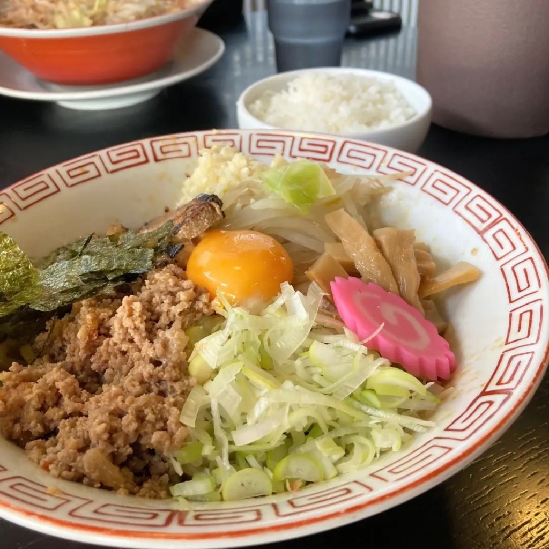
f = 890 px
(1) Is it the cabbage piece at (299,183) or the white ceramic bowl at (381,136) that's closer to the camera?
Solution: The cabbage piece
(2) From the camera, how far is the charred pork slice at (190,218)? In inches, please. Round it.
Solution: 14 inches
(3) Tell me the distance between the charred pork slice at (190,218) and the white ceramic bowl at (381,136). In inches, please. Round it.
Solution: 5 inches
